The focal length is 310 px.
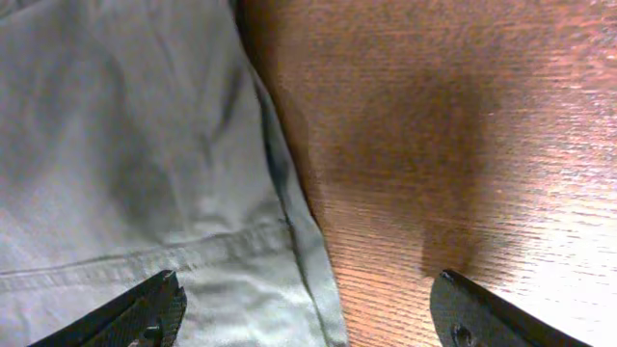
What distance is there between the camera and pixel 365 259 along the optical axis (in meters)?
0.112

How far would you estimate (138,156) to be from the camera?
0.148 m

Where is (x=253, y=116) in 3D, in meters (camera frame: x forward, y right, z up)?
(0.119, -0.020, 0.021)

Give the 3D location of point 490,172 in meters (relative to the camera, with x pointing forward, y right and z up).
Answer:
(0.091, 0.054, 0.000)

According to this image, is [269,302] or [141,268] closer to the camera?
[269,302]

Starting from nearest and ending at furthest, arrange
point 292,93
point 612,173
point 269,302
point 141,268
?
point 612,173, point 292,93, point 269,302, point 141,268

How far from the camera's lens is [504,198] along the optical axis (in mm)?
91

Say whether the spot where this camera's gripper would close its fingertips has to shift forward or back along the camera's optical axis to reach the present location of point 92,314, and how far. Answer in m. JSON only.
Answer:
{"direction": "back", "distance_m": 0.030}

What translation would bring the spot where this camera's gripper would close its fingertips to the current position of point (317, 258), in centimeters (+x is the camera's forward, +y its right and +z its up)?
(2.5, 0.5, 0.2)

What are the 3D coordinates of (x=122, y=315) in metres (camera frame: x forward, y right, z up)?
(0.066, -0.039, -0.030)

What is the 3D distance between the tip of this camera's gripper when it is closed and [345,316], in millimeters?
37

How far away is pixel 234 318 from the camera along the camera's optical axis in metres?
0.144

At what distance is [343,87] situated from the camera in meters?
0.103

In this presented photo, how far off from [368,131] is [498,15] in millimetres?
47

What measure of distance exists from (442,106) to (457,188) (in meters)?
0.025

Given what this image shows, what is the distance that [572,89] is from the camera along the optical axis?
0.263 feet

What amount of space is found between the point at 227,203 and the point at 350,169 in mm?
56

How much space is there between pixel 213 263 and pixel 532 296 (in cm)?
12.1

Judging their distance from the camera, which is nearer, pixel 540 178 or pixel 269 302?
pixel 540 178

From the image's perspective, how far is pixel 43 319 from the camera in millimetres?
218

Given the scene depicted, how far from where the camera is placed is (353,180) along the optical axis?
0.108 meters

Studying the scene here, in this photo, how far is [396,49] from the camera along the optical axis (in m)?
0.095

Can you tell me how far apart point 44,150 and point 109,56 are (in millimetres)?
80

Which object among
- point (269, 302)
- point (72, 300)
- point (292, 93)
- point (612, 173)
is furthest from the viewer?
point (72, 300)

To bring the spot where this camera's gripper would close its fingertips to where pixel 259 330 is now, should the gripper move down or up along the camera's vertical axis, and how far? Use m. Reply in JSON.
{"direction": "down", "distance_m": 0.036}

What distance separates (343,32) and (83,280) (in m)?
0.204

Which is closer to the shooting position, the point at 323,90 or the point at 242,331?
the point at 323,90
